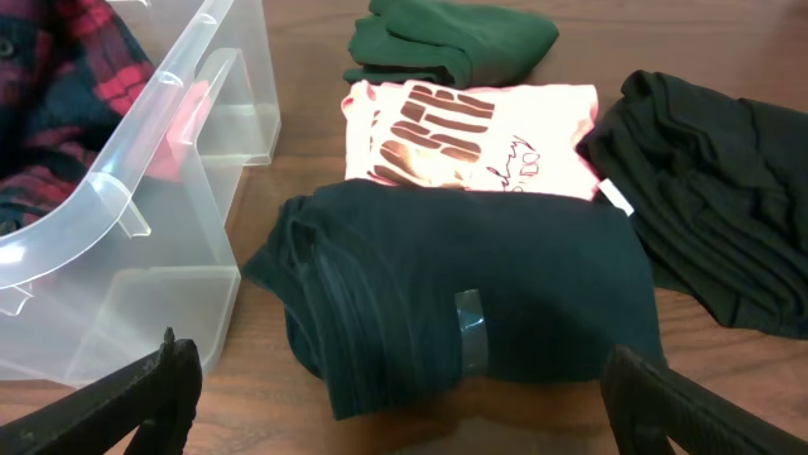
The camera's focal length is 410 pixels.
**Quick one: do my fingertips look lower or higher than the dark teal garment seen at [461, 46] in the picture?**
lower

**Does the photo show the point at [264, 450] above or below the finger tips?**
below

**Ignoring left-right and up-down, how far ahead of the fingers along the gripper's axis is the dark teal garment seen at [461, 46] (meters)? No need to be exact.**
0.27

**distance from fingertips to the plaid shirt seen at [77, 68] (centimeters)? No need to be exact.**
32

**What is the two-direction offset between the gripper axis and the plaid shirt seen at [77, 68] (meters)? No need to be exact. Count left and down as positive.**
(0.22, -0.05)

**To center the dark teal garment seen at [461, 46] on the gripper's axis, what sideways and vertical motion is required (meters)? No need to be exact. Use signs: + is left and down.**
(-0.04, -0.07)

